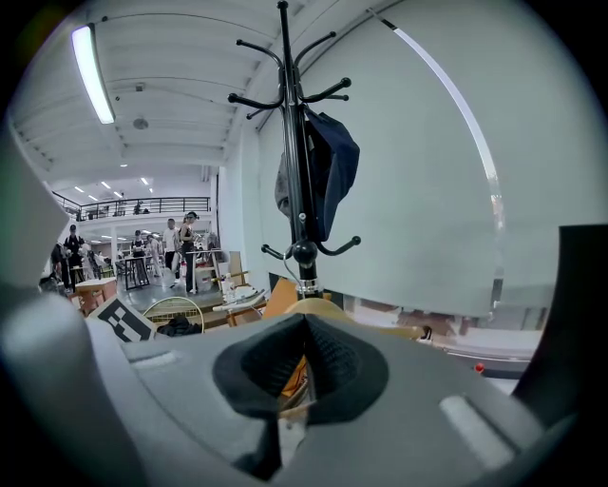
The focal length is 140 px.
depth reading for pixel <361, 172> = 60.5 cm
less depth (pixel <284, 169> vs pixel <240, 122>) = pixel <284, 169>
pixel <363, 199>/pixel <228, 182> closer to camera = pixel <363, 199>
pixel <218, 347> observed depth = 4.9 cm
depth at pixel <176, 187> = 489.1 cm
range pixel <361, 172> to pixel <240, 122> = 194.1 cm
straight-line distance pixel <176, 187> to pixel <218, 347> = 788.0 cm
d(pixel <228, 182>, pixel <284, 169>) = 229.7 cm
